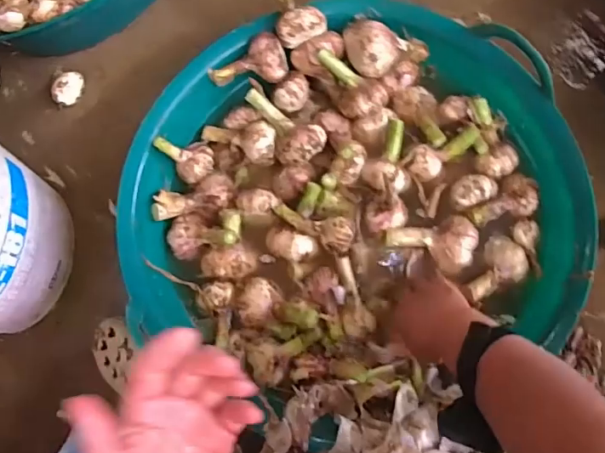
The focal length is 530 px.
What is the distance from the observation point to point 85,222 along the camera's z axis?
0.798 meters

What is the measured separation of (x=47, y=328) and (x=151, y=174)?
0.362m

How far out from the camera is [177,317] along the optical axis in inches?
23.22

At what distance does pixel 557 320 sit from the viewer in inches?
20.63

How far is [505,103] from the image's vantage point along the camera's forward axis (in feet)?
2.076

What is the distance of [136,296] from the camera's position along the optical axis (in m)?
0.559

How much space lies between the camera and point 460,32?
0.626m

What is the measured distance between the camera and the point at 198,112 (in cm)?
65.7

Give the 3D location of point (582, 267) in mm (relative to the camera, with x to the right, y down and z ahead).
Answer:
(318, 42, 533)

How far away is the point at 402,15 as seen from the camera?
651 millimetres

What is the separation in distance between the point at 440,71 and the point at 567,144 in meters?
0.199

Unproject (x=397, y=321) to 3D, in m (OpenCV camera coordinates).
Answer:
(0.106, 0.105, 0.567)

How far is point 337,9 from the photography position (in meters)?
0.642

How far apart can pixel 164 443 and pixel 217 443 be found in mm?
37

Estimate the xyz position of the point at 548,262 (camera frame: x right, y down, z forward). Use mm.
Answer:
(297, 39, 582)
